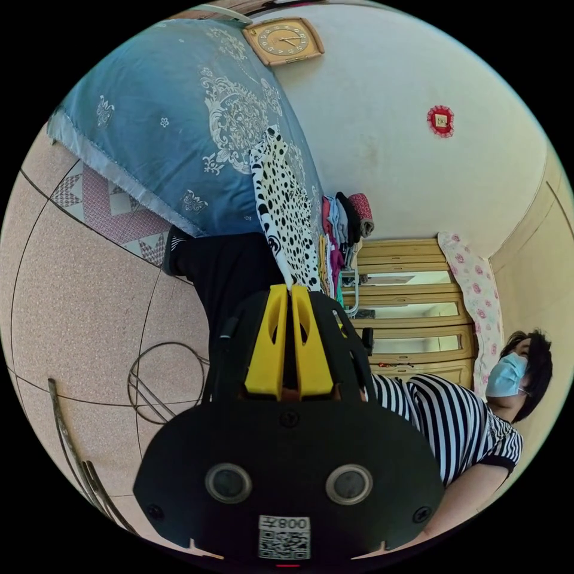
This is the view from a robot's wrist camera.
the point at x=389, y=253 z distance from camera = 2117 mm
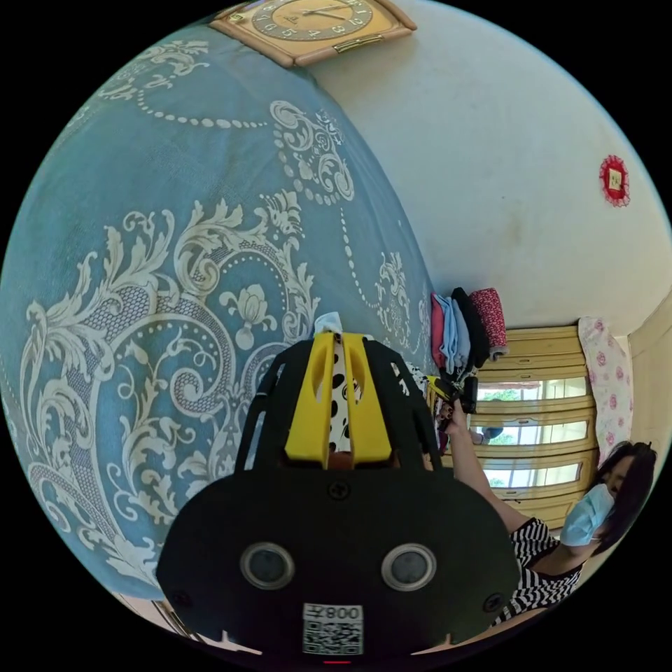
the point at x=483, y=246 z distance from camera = 846 mm
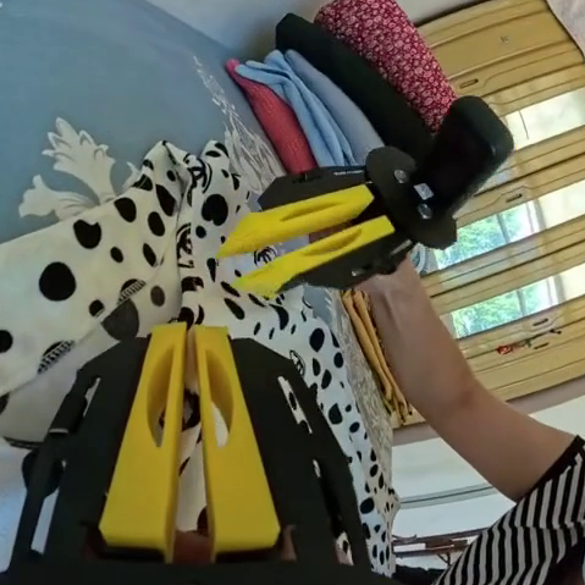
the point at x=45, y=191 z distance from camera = 175 mm
